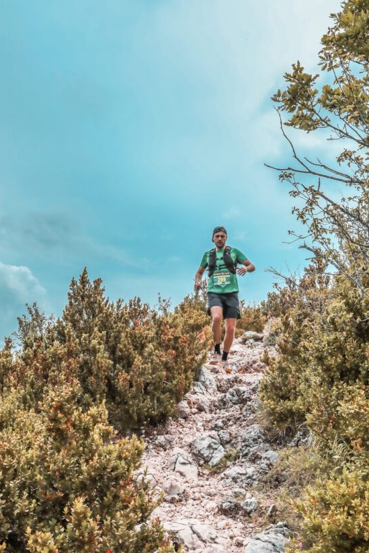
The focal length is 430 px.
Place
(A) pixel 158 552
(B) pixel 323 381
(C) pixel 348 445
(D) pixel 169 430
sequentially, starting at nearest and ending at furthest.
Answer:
(A) pixel 158 552
(C) pixel 348 445
(B) pixel 323 381
(D) pixel 169 430

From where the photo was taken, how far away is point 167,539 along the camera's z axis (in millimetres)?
2946

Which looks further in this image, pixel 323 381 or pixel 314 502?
pixel 323 381

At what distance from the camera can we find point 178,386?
697 centimetres

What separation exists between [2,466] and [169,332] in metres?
4.85

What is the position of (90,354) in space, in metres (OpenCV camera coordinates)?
(-1.47, 1.23, 6.69)

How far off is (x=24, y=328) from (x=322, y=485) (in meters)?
9.78

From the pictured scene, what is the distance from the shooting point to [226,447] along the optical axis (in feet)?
19.9

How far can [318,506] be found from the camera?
3043 mm

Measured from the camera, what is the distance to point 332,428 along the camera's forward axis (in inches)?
146

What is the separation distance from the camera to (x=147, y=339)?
289 inches

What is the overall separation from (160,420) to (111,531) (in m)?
4.11

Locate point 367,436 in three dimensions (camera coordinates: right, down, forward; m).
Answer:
(1.39, 1.22, 3.15)

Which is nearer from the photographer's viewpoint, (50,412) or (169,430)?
(50,412)

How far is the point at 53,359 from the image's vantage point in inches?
263

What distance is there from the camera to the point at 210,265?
974 centimetres

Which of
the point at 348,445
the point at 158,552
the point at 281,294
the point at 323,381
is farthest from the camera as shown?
the point at 281,294

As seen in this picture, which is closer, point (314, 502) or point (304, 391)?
point (314, 502)

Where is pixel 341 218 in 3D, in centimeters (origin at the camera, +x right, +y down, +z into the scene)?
(161, -59, 438)

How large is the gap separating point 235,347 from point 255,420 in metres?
5.51

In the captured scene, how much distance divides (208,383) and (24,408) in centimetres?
387

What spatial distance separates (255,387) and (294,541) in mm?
4729

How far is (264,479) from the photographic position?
4912mm
